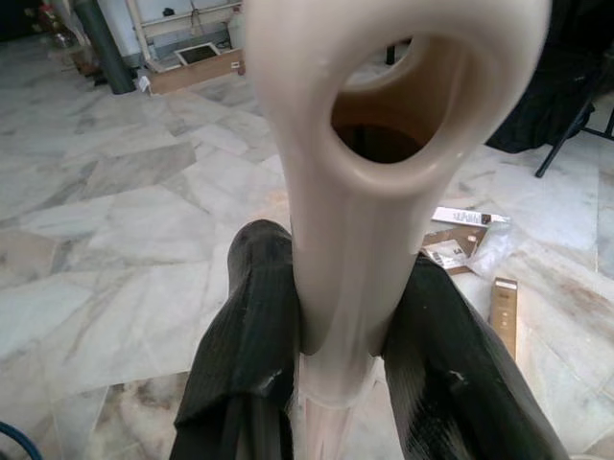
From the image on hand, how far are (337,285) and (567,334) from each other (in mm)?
996

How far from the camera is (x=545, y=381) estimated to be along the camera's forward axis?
30.86 inches

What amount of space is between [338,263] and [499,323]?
2.971 ft

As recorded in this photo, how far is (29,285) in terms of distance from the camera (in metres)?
1.120

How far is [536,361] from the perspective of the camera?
81.5 centimetres

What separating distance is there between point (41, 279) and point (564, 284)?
1.412 metres

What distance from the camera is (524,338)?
0.855 meters

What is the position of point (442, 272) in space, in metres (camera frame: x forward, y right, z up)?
(0.084, 0.029, -0.010)

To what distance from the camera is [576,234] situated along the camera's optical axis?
42.18 inches

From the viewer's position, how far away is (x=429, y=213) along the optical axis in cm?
6.1

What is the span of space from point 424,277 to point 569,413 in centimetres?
88.0

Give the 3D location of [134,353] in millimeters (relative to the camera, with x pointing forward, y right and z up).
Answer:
(918, -407, -296)

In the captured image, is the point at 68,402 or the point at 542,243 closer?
the point at 68,402

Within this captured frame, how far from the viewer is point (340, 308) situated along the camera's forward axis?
2.77 inches

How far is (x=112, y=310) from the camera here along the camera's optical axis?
101.9 centimetres

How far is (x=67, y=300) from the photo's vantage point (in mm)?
1060

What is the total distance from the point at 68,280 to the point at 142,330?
33.3cm

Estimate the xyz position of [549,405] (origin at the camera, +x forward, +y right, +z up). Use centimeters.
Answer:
(75.0, 46.7, -34.5)

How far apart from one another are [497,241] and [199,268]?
2.650ft

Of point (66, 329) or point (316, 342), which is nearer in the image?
point (316, 342)

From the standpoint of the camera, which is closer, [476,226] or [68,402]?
[68,402]

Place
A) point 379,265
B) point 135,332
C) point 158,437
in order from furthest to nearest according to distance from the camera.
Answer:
point 135,332, point 158,437, point 379,265

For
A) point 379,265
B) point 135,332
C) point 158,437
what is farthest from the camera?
point 135,332
